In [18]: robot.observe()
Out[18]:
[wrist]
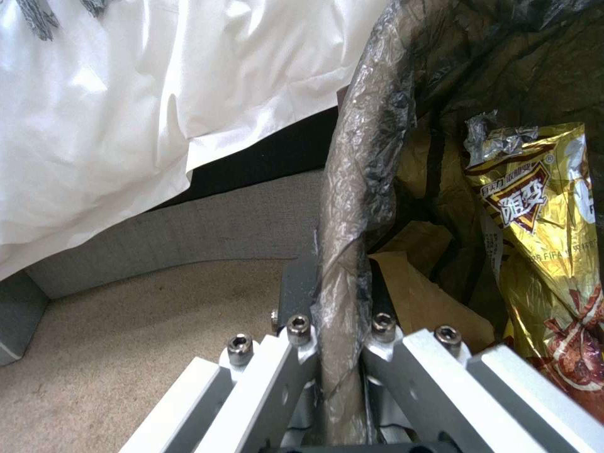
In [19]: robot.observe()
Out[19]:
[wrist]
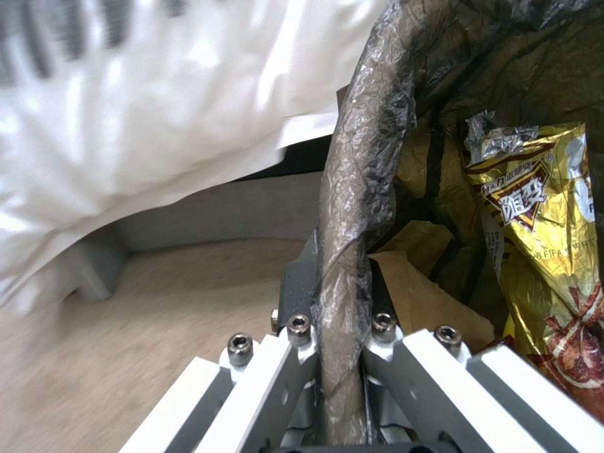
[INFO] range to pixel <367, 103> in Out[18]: 0.112 meters.
